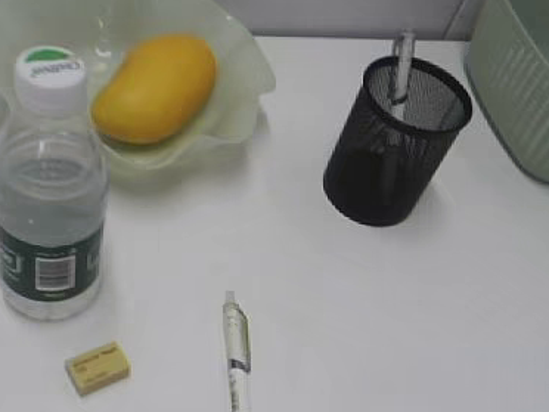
(1) Between the eraser at (104, 366) and the image centre, which has the larger pixel x-coordinate, the object or the centre?
(A) the object
(B) the centre
Solution: B
(2) Which way should the eraser at (104, 366) be pushed to move it toward the middle of the photo, left or right?
(A) left
(B) right
Solution: B
